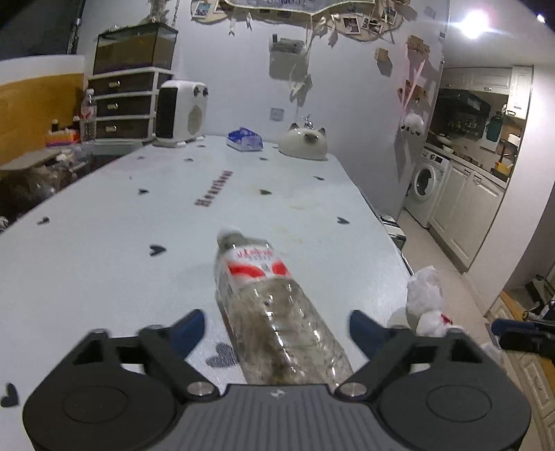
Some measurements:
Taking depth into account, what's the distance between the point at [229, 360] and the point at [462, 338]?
17.9 centimeters

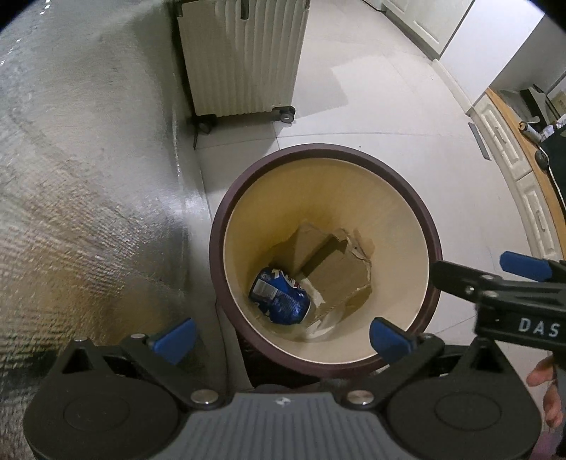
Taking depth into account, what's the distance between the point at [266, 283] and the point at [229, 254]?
17.4 centimeters

